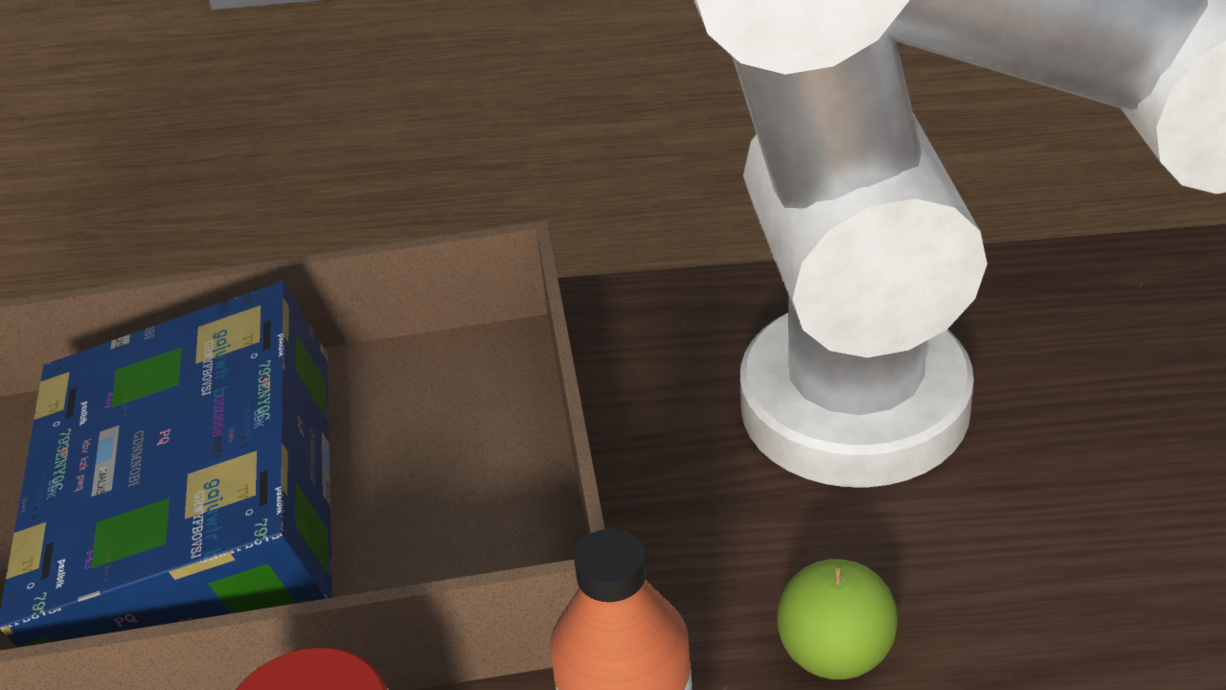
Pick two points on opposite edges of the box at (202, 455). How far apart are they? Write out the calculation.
Physical size ≈ 17.3 cm
Edge pixels: (22, 484), (327, 436)
Apparent size = √((327 - 22)² + (484 - 436)²) = 309 px
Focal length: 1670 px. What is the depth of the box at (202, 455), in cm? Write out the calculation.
Depth = focal length · physical size / apparent size = 1670 · 17.3 / 309 = 93.5 cm
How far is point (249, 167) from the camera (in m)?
2.77
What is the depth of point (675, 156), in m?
2.70
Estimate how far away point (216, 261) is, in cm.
258.1
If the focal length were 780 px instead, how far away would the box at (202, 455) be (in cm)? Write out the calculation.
Depth = focal length · physical size / apparent size = 780 · 17.3 / 309 = 43.7 cm
